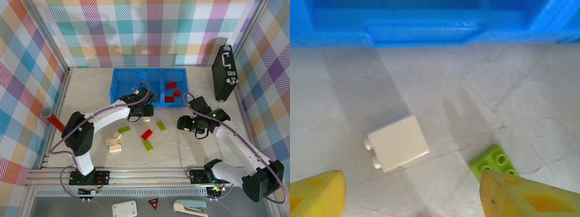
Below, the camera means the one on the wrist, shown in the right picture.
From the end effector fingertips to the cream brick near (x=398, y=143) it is 75mm.
